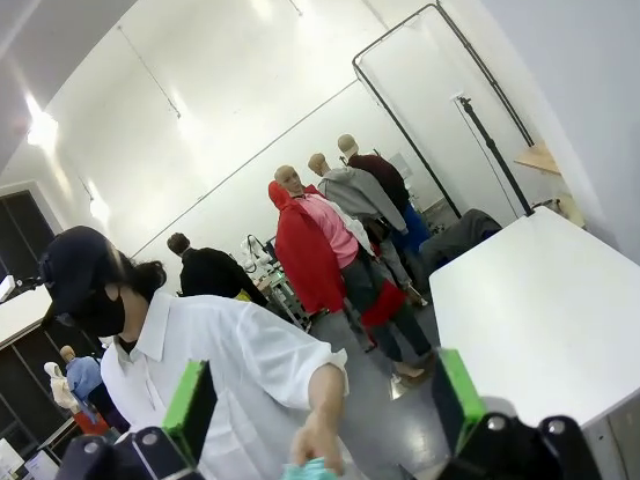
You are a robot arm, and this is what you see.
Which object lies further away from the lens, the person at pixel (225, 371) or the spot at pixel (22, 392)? The spot at pixel (22, 392) is further away.
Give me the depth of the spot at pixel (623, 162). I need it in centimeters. I'd say 111cm.
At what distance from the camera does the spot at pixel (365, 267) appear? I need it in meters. 2.56m from the camera.
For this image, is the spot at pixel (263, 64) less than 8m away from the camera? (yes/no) yes
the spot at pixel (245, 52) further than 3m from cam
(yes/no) yes
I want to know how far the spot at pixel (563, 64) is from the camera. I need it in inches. Somewhere near 43in.
